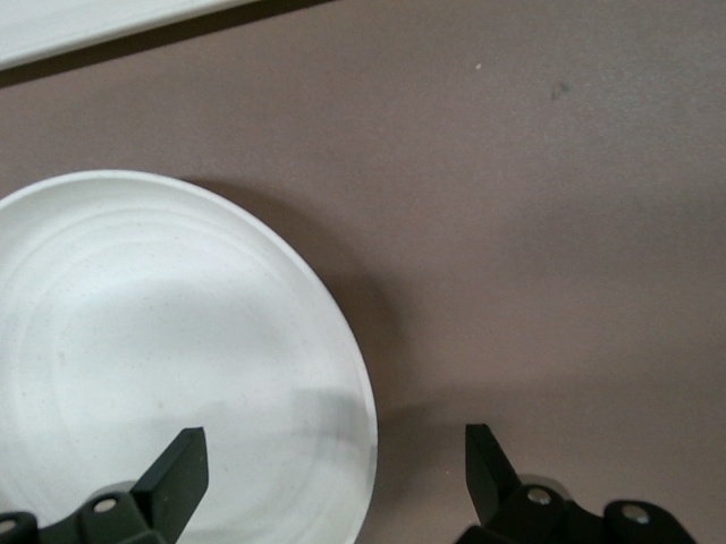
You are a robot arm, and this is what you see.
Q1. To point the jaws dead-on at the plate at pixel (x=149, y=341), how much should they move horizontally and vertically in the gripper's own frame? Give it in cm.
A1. left 8.2, then up 2.8

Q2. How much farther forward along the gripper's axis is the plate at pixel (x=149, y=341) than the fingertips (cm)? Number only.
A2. 2.8

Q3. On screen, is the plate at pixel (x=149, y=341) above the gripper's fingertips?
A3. yes

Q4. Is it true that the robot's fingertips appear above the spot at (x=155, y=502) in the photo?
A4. yes

